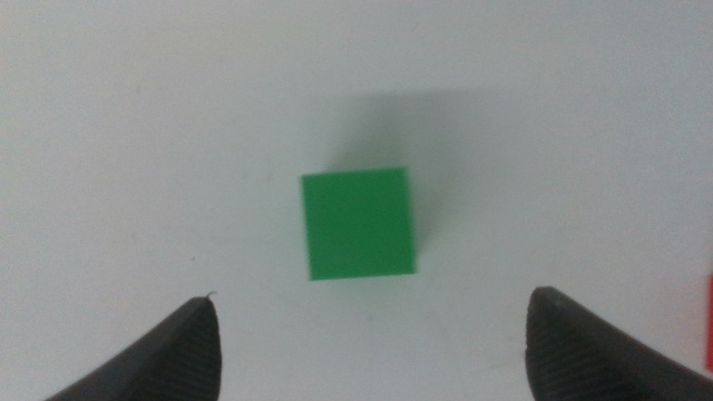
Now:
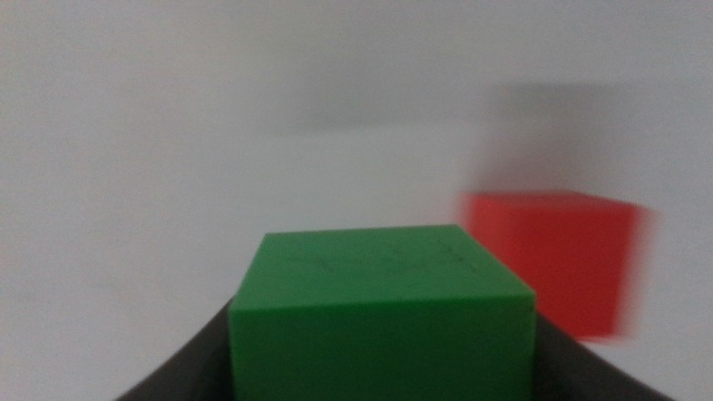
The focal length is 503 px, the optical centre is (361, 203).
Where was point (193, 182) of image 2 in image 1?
[501, 244]
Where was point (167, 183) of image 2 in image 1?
[483, 243]
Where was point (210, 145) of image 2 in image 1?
[517, 218]
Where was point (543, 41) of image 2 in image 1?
out of view
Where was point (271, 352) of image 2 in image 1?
moved
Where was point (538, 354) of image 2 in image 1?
on the gripper
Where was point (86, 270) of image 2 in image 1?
[417, 301]
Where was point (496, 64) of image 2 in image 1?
out of view
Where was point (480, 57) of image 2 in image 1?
out of view
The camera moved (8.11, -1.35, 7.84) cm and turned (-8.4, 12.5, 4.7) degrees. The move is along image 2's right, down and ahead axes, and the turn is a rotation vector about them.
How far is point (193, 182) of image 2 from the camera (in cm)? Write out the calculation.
Match in image 1: (501, 244)
Lens distortion: small
Without the rotation = (501, 244) rotated by (8.4, -12.5, -4.7) degrees = (388, 163)
Shift in x = 388 − 193 = 195 px
Pixels from centre = 388 − 361 = 27 px
Depth = (focal length × move right − pixels from centre × move ahead) ÷ shift = (503 × 8.11 − 27 × 7.84) ÷ 195 = (4079.33 − 211.68) ÷ 195 = 3867.65 ÷ 195 = 19.8 cm
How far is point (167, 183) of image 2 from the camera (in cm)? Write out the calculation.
Match in image 1: (483, 243)
Lens distortion: small
Without the rotation = (483, 243) rotated by (8.4, -12.5, -4.7) degrees = (371, 163)
Shift in x = 371 − 167 = 204 px
Pixels from centre = 371 − 361 = 10 px
Depth = (focal length × move right − pixels from centre × move ahead) ÷ shift = (503 × 8.11 − 10 × 7.84) ÷ 204 = (4079.33 − 78.4) ÷ 204 = 4000.93 ÷ 204 = 19.6 cm
